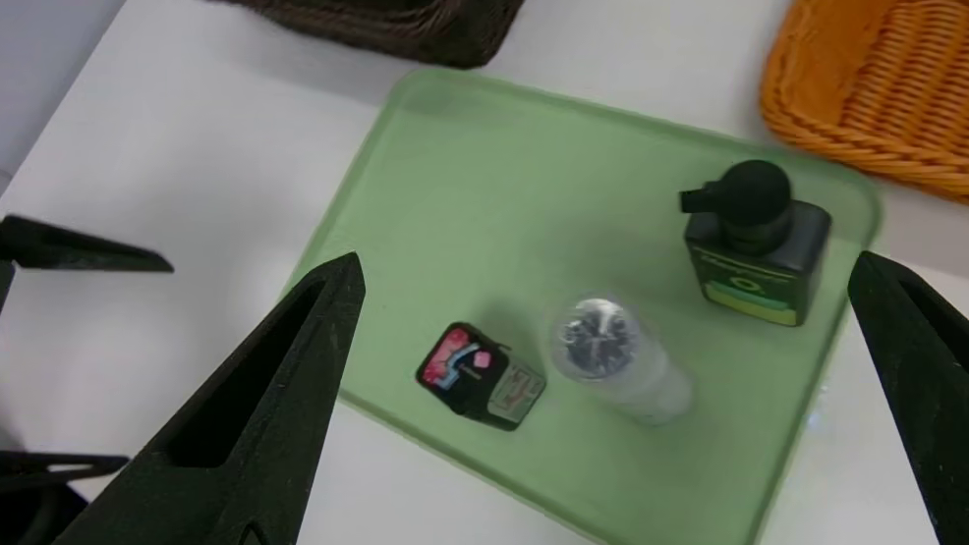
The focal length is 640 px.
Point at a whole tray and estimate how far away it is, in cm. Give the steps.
Position in the image: (525, 199)
Endpoints: (494, 483), (640, 115)
Size in pixels = sqrt((640 - 494)^2 + (483 - 115)^2) = 396 px
True size: about 27.0 cm
Distance = focal length * true size / size in pixels = 640 * 27.0 / 396 = 43.6 cm
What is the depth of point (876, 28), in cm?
40.8
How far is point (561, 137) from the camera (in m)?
0.47
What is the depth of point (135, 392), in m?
0.53
